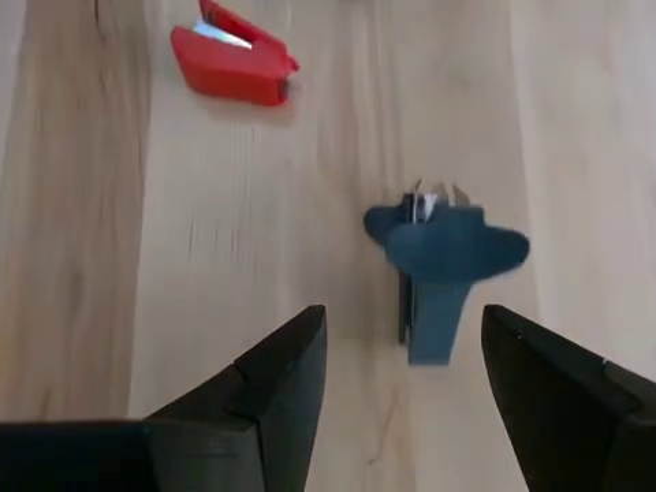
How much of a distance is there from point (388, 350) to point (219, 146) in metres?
0.089

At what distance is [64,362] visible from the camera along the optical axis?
13.8 cm

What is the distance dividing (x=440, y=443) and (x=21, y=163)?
0.162 metres

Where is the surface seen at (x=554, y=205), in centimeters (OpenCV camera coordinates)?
(8.4, -1.5, 15.6)

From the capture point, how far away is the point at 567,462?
0.067m

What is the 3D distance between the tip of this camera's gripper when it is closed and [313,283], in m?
0.046

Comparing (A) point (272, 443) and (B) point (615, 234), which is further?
(B) point (615, 234)

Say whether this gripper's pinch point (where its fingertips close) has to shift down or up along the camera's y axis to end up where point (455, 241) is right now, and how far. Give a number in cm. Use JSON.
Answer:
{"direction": "up", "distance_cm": 2.0}

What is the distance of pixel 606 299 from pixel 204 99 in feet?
0.523

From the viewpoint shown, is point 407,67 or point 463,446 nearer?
point 463,446

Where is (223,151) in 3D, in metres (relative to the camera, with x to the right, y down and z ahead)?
(-0.035, -0.032, 0.154)

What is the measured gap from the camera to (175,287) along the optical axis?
0.144 meters

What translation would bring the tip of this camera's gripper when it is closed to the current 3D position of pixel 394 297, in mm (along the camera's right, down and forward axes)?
(2, -1, 39)

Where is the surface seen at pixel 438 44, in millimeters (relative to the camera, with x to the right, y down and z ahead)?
(43, -78, 167)

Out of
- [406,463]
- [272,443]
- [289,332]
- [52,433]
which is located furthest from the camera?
[406,463]

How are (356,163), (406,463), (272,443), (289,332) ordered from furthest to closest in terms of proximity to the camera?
(356,163), (406,463), (289,332), (272,443)

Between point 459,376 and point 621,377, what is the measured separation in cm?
8.0

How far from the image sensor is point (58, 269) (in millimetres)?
144

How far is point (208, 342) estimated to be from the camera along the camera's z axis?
14.1 cm

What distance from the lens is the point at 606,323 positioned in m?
0.147

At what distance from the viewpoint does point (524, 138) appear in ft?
0.528

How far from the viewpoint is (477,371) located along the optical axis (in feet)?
0.467

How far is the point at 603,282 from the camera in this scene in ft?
0.493

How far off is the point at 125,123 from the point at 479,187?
125 millimetres

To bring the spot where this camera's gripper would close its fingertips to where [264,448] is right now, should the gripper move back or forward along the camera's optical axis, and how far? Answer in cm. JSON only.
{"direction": "back", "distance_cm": 4.6}

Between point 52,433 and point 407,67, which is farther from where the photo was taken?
point 407,67

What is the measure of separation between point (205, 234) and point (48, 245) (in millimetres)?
48
